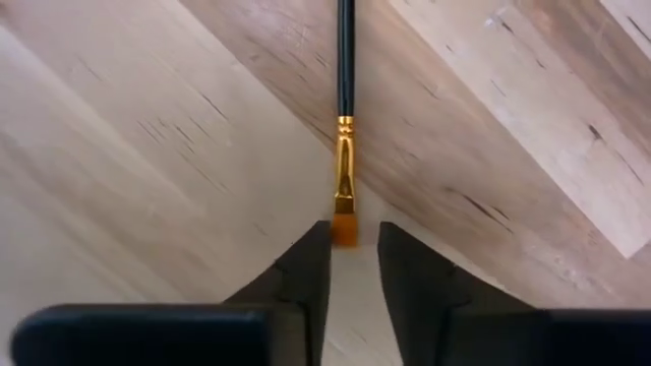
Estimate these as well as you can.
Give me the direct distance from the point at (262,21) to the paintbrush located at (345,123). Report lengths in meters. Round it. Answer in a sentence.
The point at (262,21) and the paintbrush located at (345,123) sit about 0.03 meters from each other.
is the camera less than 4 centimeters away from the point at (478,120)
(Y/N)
N
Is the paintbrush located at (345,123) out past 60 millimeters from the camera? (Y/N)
Y
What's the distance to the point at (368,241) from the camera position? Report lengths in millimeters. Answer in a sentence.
From the viewpoint of this photo, the point at (368,241) is 99 millimeters away.
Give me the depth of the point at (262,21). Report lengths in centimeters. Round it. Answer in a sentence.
The point at (262,21) has a depth from the camera of 9 centimeters.
